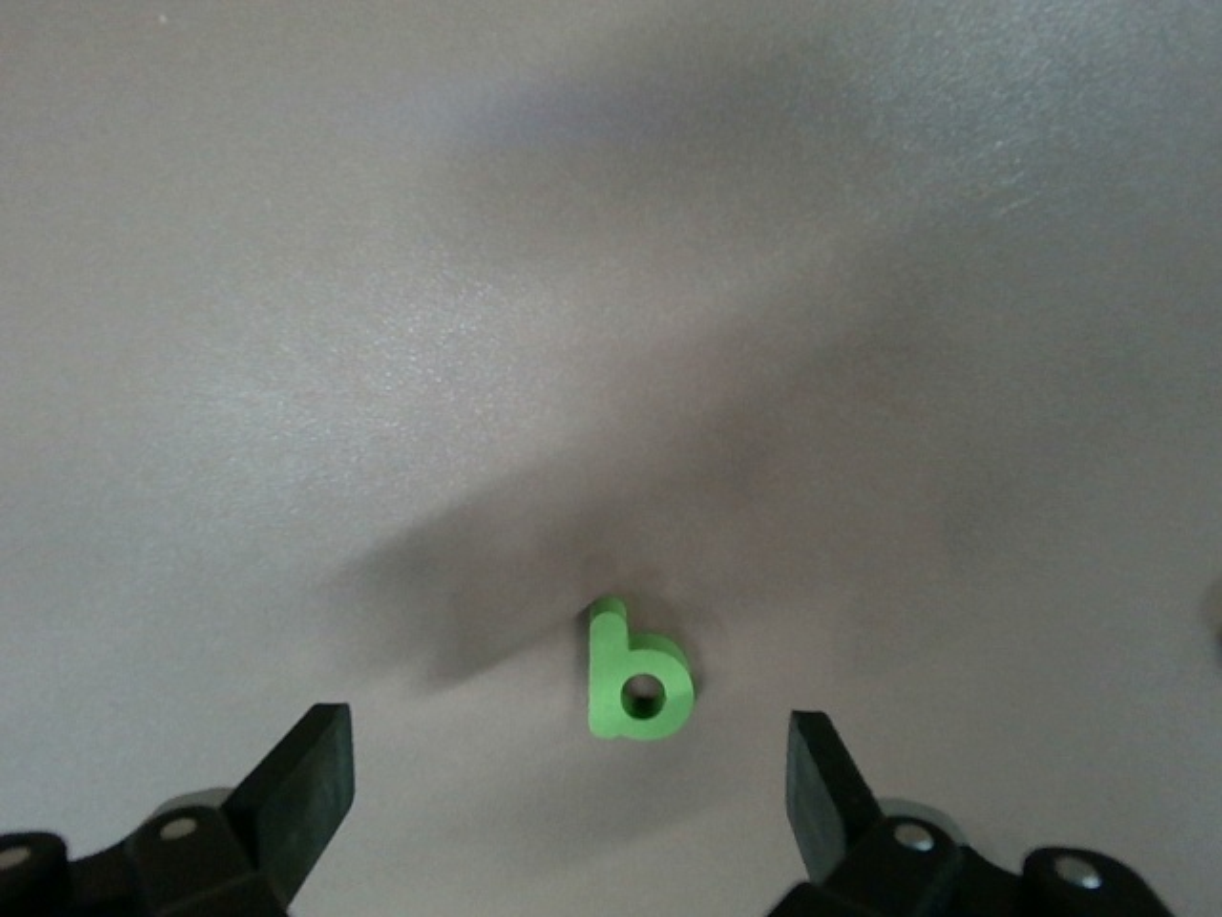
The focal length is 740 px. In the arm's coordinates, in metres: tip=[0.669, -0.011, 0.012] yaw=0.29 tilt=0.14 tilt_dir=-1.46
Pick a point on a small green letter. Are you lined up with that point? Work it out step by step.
Small green letter: at (621, 654)
Spot straight below the gripper: (576, 706)
Offset right in the image ≈ 0.011 m
Offset up in the image ≈ 0.017 m
Image right, in the arm's axes = (cos(yaw), sin(yaw)) = (cos(0.29), sin(0.29)) = (0.958, 0.286)
Image up, in the arm's axes = (-sin(yaw), cos(yaw)) = (-0.286, 0.958)
Move = offset right · image right + offset up · image up = 0.011 · (0.958, 0.286) + 0.017 · (-0.286, 0.958) = (0.006, 0.019) m
New position = tip + move = (0.669, -0.011) + (0.006, 0.019) = (0.675, 0.008) m
Distance to move = √(0.006² + 0.019²) = 0.01992 m
Lined up (within 0.02 m)? 0.01992 < 0.02, so yes
